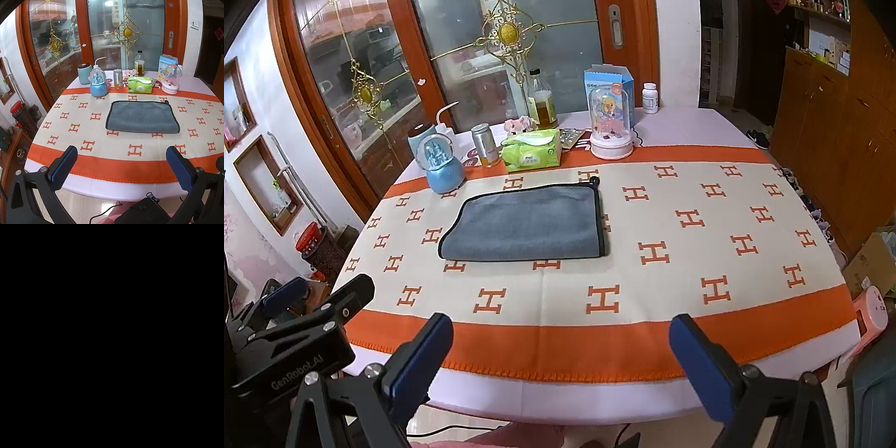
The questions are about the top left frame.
Query: The spot at pixel (60, 106) is how far from the camera?
(A) 49.7 inches
(B) 22.9 inches
Result: (B)
Query: Check which of the spot at pixel (68, 163) and the tablecloth at pixel (199, 141) is farther from the camera.
(A) the tablecloth at pixel (199, 141)
(B) the spot at pixel (68, 163)
Result: (A)
Query: Range to the spot at pixel (36, 107)?
(A) 52.4 inches
(B) 24.3 inches
(C) 11.2 inches
Result: (A)
Query: How far away from the viewer does the spot at pixel (153, 52) sit?
(A) 29.9 inches
(B) 18.6 inches
(C) 48.1 inches
Result: (A)
Query: Which object, the spot at pixel (41, 92) or the spot at pixel (158, 68), has more distance to the camera?
(A) the spot at pixel (41, 92)
(B) the spot at pixel (158, 68)
Result: (A)
Query: Range to the spot at pixel (59, 83)?
(A) 23.4 inches
(B) 44.7 inches
Result: (B)
